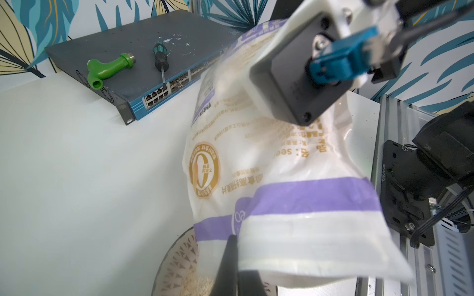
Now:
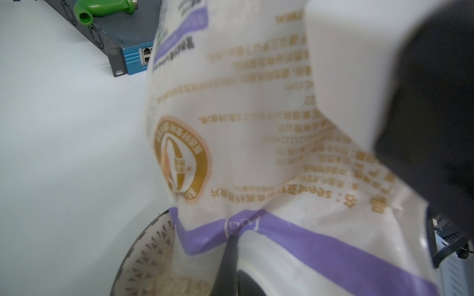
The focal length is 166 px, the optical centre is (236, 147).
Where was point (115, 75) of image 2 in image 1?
[126, 123]
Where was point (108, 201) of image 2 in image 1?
[138, 231]
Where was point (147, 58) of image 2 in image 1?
[150, 104]
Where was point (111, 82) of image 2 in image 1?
[124, 129]
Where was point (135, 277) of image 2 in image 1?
[166, 287]
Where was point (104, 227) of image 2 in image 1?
[138, 253]
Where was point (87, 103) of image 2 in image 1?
[109, 154]
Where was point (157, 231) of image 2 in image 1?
[176, 251]
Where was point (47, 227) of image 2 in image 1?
[98, 259]
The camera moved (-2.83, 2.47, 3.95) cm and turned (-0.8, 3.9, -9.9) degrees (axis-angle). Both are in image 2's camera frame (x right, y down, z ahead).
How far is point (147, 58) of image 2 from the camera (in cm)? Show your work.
Match in image 1: (150, 104)
Lens distortion: small, but non-square pixels can throw off triangulation
Depth: about 29.4 cm
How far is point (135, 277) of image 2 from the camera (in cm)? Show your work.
Match in image 1: (166, 287)
Lens distortion: small, but non-square pixels can throw off triangulation
Depth: about 11.4 cm
